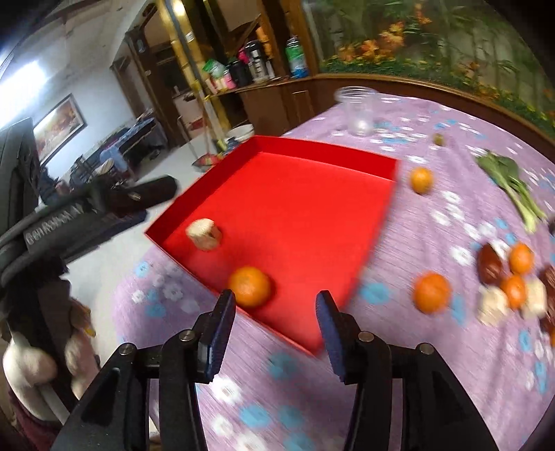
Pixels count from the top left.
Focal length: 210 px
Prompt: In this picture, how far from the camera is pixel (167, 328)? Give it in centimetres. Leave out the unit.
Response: 18.5

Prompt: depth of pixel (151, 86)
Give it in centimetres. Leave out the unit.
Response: 233.1

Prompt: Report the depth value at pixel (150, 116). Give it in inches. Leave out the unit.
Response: 114.2

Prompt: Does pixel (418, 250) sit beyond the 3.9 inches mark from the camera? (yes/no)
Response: Yes

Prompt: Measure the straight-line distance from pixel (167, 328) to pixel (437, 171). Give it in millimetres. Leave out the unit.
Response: 403

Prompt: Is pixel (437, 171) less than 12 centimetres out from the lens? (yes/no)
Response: No

